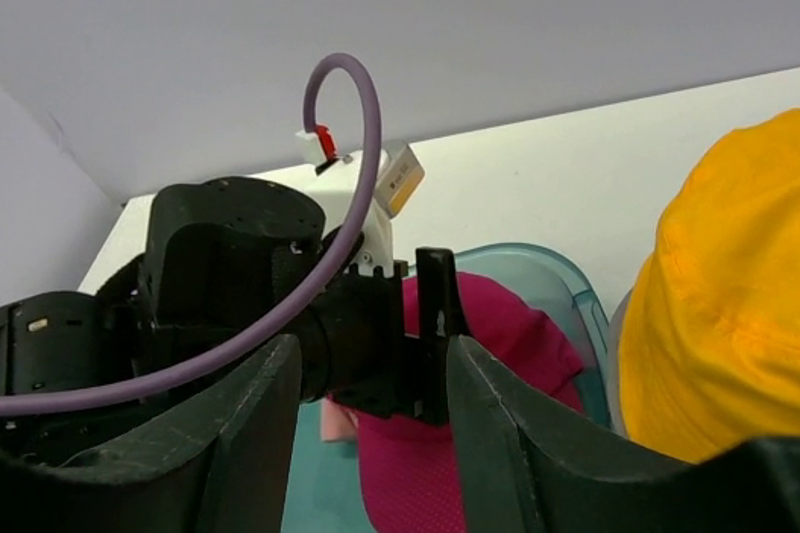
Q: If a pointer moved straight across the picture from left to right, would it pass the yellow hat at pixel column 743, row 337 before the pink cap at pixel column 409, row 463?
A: no
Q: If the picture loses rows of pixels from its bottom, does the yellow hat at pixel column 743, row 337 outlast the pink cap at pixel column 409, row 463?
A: yes
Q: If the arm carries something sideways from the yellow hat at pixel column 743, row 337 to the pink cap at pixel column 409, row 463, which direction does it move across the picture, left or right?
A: left
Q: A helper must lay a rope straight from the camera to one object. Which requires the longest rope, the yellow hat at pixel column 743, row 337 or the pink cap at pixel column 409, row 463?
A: the pink cap
